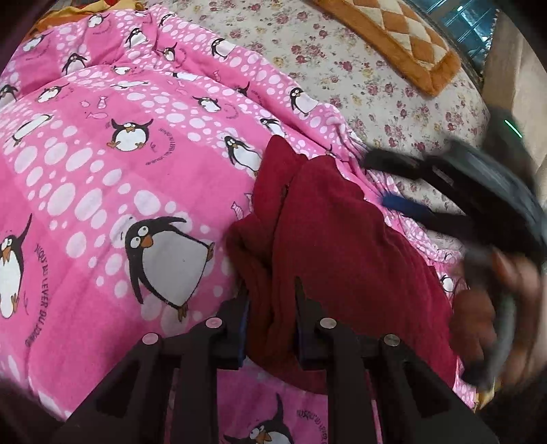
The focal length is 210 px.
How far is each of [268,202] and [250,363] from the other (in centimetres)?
11.6

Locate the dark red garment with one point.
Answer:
(342, 246)

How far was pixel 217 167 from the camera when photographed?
16.7 centimetres

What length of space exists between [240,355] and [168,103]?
0.816 feet

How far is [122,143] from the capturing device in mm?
123

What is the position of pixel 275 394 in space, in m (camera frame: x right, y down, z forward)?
(0.001, 0.097, 0.096)

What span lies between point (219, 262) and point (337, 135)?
0.337 metres

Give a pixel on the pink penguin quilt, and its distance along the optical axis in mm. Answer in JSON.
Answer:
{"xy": [103, 191], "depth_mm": 97}

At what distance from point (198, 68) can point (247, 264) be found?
388mm

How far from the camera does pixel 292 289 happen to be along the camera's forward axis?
10.6cm

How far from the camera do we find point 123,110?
14.1 centimetres

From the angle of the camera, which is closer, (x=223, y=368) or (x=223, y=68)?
(x=223, y=368)

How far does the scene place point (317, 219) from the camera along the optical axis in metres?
0.186

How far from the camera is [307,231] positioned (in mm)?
170

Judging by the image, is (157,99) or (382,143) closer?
(157,99)

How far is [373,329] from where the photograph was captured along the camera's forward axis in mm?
154

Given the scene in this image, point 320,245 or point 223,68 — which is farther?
point 223,68

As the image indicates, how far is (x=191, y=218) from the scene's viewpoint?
124 mm

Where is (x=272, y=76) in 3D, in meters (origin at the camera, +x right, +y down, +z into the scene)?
(-0.003, -0.267, 0.298)

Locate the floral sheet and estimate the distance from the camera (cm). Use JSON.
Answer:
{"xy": [393, 85], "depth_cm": 34.0}
